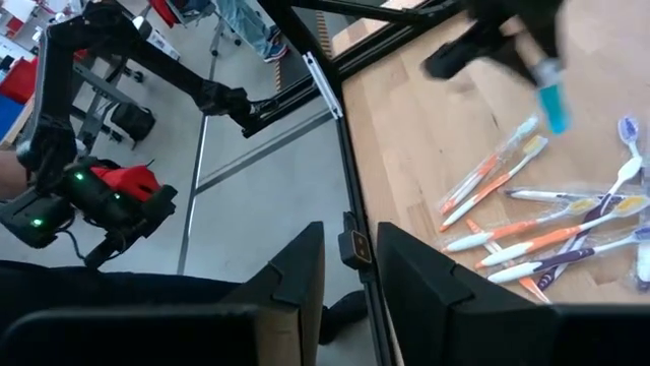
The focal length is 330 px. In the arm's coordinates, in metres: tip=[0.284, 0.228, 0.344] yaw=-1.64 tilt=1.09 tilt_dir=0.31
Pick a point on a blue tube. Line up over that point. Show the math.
Blue tube: pixel (550, 101)
Where the gripper would land: (524, 353)
Error right in the picture ≈ 0.112 m
Error up in the picture ≈ 0.224 m
Picture right, in the arm's axes = (cos(yaw), sin(yaw)) = (cos(-1.64), sin(-1.64)) = (-0.069, -0.998)
Picture up, in the arm's axes = (-sin(yaw), cos(yaw)) = (0.998, -0.069)
Move = error right × picture right + error up × picture up = 0.112 × (-0.069, -0.998) + 0.224 × (0.998, -0.069) = (0.216, -0.127) m
Goal = tip + move = (0.284, 0.228) + (0.216, -0.127) = (0.500, 0.101) m
Length of the move = √(0.216² + (-0.127)²) = 0.251 m
Lined up before the move (within 0.02 m)? 0.251 ≥ 0.02, so no
